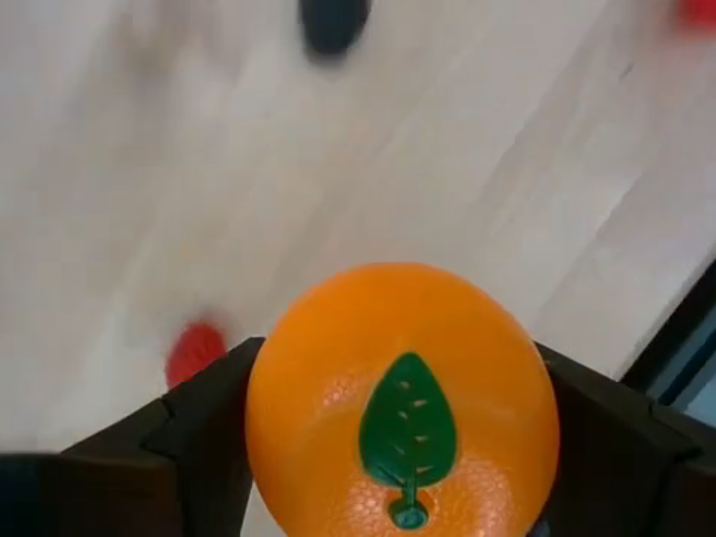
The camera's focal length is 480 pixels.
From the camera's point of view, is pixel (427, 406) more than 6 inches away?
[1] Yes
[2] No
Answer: 2
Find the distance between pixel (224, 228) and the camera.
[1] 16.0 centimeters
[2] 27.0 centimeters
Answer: 1
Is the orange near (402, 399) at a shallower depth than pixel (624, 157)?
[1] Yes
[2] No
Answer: 1
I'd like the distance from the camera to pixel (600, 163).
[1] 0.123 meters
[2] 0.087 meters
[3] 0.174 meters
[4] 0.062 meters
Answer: 3
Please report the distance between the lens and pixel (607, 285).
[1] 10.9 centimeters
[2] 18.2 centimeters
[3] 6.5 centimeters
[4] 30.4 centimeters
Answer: 2
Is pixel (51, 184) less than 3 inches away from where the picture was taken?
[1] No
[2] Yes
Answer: 1
